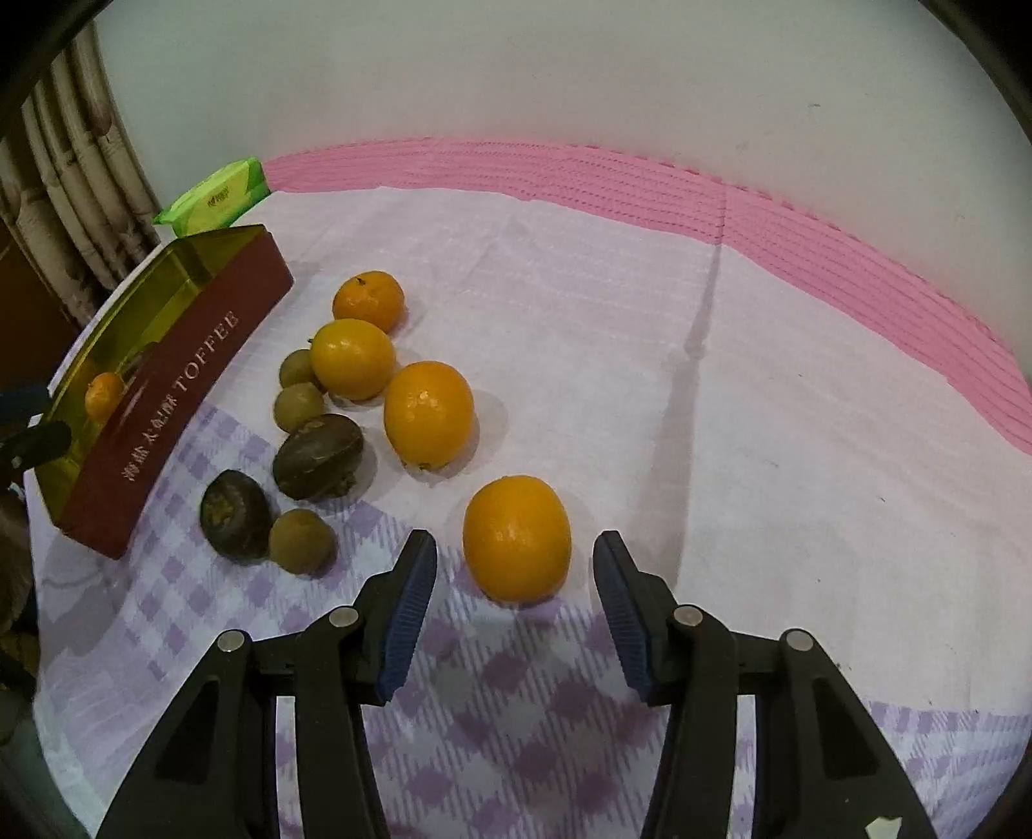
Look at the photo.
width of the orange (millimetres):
33
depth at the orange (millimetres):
112
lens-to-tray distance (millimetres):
167
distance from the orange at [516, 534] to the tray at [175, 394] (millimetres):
210
